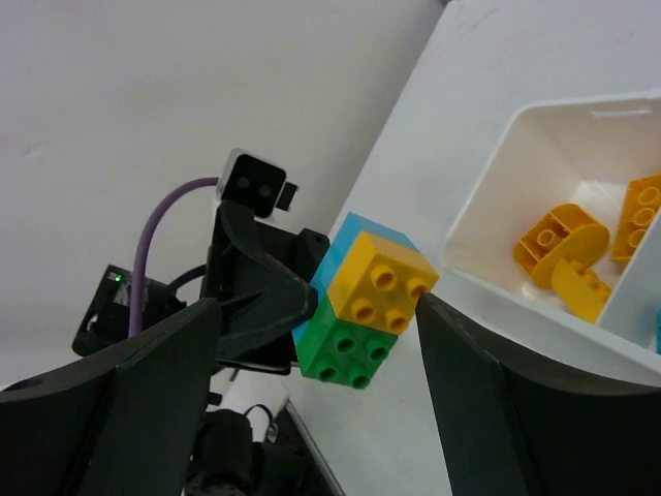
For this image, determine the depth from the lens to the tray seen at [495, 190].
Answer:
Maybe 0.320 metres.
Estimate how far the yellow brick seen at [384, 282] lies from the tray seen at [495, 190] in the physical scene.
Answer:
About 0.204 metres, straight-line.
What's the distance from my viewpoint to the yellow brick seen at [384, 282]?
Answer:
That's 0.157 metres.
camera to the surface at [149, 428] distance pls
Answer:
I'd say 0.091 metres.
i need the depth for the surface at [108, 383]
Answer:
The surface at [108, 383] sits about 0.076 metres away.
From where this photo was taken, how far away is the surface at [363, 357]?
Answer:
Depth: 0.173 metres.
